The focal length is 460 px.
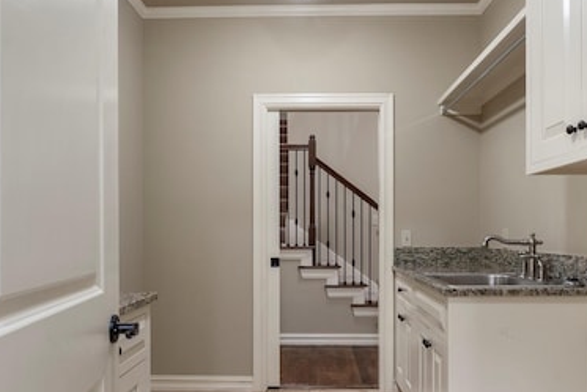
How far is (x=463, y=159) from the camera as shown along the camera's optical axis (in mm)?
3302

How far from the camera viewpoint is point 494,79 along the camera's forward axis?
2.70 m

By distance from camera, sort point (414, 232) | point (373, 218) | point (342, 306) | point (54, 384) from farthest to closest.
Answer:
1. point (373, 218)
2. point (342, 306)
3. point (414, 232)
4. point (54, 384)

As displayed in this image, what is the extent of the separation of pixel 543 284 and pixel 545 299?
283 mm

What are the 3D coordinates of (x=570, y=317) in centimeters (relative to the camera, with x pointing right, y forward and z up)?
(116, 185, -51)

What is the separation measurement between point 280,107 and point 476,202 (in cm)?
156

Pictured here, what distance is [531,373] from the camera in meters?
1.83

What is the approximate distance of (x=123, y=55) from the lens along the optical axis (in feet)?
10.3

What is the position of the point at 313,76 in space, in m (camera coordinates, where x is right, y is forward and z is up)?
(0.15, 3.39, 0.85)

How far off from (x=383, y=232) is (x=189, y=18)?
6.86 ft

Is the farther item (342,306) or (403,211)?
(342,306)

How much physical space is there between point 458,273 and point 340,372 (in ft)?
4.80

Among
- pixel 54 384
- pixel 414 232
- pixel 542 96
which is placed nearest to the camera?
pixel 54 384

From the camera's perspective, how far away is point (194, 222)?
11.2 feet

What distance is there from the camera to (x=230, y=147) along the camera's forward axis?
3.41m

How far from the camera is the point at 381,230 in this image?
3.32 metres

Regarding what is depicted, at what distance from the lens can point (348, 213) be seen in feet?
18.8

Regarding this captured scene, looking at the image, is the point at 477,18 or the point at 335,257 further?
the point at 335,257

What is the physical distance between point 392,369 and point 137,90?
8.78 ft

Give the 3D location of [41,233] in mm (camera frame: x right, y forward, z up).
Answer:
(-393, 729, -62)

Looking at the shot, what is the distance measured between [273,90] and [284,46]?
33cm

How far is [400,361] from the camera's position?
2.98 m

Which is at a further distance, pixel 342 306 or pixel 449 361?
pixel 342 306
